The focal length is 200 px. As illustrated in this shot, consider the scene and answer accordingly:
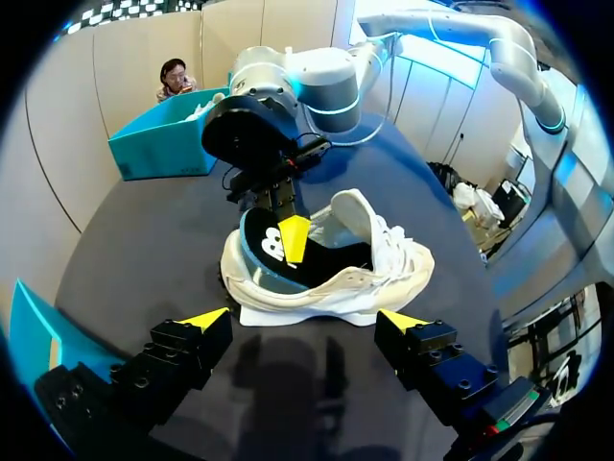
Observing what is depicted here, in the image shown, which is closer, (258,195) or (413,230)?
(258,195)

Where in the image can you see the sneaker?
(374, 269)

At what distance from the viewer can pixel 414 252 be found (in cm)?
23.8

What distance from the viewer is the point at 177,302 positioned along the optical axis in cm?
23.6

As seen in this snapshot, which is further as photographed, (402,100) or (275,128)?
(402,100)

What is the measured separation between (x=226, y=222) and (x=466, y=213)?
243.3 cm

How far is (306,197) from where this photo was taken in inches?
15.46

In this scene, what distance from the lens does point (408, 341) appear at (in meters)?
0.073

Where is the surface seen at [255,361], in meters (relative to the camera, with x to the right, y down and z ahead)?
(-0.059, 0.152, 0.206)

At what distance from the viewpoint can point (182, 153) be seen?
0.361m

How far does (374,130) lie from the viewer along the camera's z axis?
2.294 ft

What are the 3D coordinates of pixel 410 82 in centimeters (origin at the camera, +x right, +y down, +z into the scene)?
(105.5, -153.8, 139.5)

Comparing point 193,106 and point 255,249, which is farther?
point 193,106

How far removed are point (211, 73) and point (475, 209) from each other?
3.567 m

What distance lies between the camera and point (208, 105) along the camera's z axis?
46.0 centimetres

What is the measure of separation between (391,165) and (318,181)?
25.4 cm

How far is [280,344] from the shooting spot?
224 millimetres

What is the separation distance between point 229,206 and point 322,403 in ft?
1.145
